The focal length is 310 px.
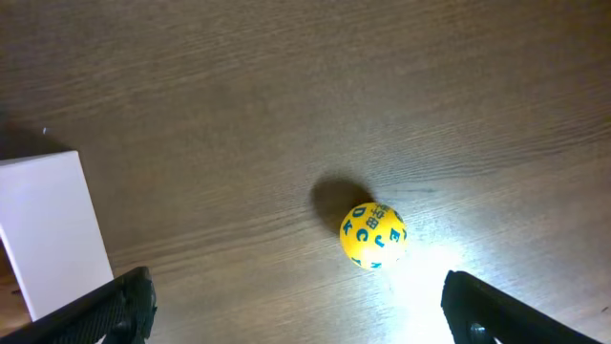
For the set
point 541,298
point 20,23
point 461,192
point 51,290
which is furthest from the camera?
point 541,298

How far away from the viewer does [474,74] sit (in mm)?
329

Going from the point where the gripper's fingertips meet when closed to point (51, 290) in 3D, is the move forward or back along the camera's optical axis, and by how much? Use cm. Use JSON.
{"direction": "forward", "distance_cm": 12.9}

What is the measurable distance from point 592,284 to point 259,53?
1.675 ft

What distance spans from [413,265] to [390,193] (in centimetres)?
9.5

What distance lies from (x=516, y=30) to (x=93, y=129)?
44.1 centimetres

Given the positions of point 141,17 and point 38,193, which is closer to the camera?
point 38,193

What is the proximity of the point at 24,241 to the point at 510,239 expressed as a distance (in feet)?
1.559

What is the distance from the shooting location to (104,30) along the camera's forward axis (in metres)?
0.275

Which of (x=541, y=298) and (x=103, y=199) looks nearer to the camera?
(x=103, y=199)

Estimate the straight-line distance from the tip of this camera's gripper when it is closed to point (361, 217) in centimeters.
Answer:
20.7

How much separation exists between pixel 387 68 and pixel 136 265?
0.329m

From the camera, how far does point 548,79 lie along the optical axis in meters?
0.342

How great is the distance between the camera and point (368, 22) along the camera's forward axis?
305 millimetres

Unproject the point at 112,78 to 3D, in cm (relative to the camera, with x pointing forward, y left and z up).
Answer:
(28.4, 17.6, 8.5)

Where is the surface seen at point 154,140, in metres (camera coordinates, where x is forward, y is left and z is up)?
(0.299, 0.144, 0.029)

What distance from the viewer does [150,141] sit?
0.979ft

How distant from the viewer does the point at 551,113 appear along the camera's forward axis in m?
0.350

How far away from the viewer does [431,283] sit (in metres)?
0.372

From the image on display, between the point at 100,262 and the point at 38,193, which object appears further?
the point at 100,262

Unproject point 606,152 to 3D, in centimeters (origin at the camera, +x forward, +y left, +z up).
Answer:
(37.0, -36.6, 2.2)

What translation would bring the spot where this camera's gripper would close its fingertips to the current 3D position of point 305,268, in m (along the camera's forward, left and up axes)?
(0.251, -0.004, -0.074)

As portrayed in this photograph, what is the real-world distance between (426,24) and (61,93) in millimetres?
356

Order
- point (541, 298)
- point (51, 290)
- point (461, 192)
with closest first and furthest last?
point (51, 290) < point (461, 192) < point (541, 298)

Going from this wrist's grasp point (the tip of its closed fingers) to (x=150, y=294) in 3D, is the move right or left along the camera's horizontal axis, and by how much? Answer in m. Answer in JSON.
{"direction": "left", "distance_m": 0.046}

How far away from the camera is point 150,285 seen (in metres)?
0.094

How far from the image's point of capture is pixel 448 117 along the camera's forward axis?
33.4 cm
